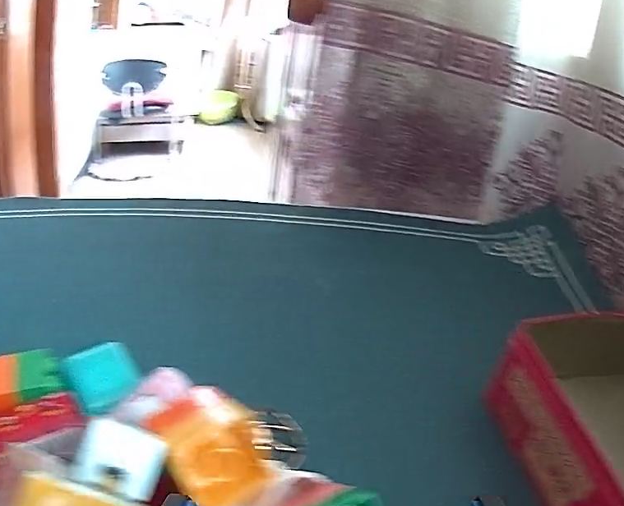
The distance between the camera and the point at (308, 362) comes out to 320 millimeters.
The point at (201, 273) has a depth from the camera of 394 millimeters.
When the point at (612, 408) and the point at (115, 373) are compared by camera distance, the farther is the point at (612, 408).
In camera coordinates, the point at (321, 131) has a depth of 521 millimeters.
